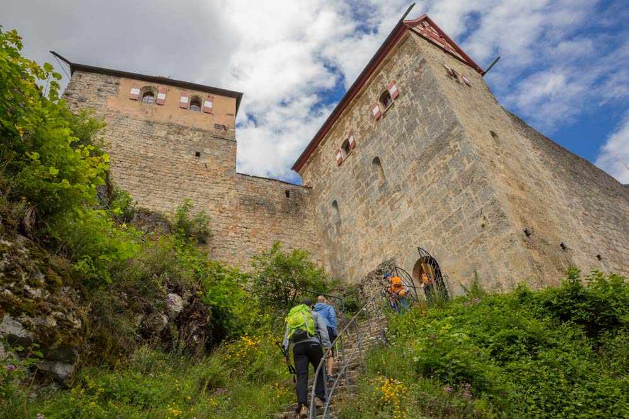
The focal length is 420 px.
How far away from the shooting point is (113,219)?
9.93 meters

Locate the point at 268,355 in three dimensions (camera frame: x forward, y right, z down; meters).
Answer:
(7.15, -0.78, 2.46)

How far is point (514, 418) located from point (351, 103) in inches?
492

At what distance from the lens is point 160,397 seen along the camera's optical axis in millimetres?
4848

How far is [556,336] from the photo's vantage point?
625cm

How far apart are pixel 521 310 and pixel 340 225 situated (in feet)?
26.8

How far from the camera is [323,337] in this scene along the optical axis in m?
5.57

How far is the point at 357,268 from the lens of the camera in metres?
13.3

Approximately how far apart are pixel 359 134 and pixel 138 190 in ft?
25.1

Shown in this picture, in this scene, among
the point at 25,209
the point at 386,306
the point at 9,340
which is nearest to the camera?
the point at 9,340

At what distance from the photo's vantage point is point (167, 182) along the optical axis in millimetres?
14625

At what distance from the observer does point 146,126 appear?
15891 millimetres

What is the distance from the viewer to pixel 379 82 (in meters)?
14.3

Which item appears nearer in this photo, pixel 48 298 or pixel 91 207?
pixel 48 298

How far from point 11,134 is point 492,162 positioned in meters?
9.36

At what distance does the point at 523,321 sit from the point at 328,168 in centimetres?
1064

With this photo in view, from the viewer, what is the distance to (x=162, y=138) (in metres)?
15.8

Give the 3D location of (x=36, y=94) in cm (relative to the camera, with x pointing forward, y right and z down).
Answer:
(516, -339, -141)

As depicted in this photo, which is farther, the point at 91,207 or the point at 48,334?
the point at 91,207

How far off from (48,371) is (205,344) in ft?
9.67

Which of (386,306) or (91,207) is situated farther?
(386,306)

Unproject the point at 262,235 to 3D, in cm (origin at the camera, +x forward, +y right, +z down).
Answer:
(1488, -184, 92)

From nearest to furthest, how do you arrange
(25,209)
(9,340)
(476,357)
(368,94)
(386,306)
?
(9,340)
(25,209)
(476,357)
(386,306)
(368,94)
